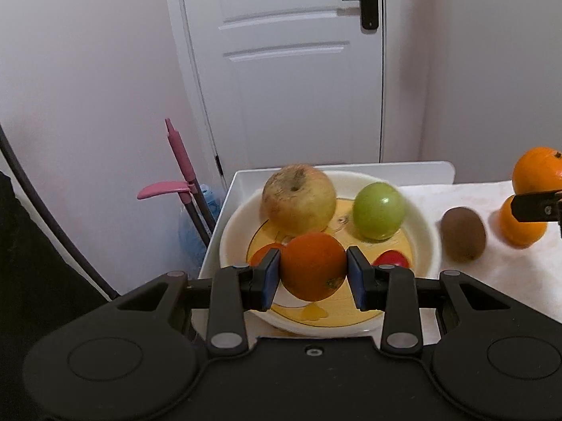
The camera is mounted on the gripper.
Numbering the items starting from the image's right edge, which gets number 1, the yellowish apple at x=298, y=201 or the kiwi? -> The kiwi.
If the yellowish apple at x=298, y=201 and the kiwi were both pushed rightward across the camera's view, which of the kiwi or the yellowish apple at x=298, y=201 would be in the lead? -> The kiwi.
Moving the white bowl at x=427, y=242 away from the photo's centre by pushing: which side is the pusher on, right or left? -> Left.
